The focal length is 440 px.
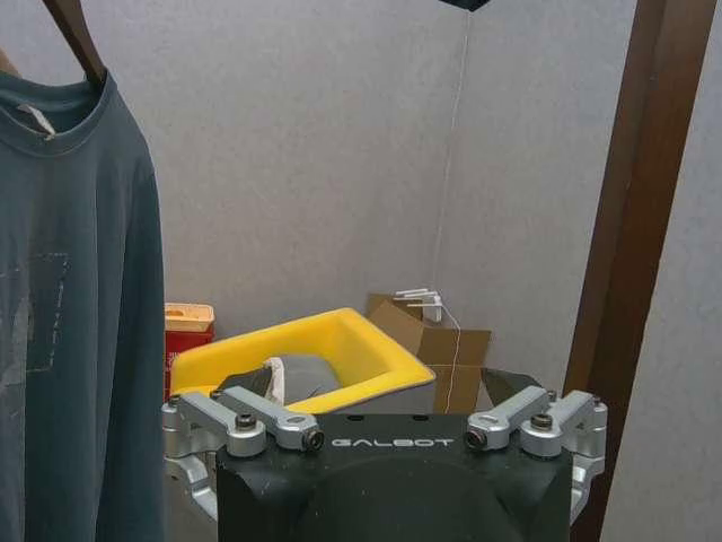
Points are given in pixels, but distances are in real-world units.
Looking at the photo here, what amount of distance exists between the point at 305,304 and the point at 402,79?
2.772 feet

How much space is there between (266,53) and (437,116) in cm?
60.1

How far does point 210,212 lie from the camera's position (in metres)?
1.429

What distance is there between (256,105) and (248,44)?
177 mm

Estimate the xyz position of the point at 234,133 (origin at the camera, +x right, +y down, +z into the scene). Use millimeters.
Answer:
(-387, -446, 1398)

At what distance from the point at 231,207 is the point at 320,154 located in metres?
0.345

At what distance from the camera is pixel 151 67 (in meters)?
1.293

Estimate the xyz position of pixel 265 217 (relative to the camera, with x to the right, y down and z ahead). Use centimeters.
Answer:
(-30.2, -19.0, 147.9)

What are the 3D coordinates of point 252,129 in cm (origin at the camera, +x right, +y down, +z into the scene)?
(-33.3, -46.4, 141.3)

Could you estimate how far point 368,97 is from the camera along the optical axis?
148.4 centimetres

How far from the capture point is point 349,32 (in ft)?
4.630

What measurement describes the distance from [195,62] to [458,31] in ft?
2.797

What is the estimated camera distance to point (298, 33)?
1378 millimetres

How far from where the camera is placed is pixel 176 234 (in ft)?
4.658

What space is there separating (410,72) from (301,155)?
0.462 m

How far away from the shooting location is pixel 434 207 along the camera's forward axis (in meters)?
1.618

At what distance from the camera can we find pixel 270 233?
4.904 ft

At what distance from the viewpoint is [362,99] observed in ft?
4.854
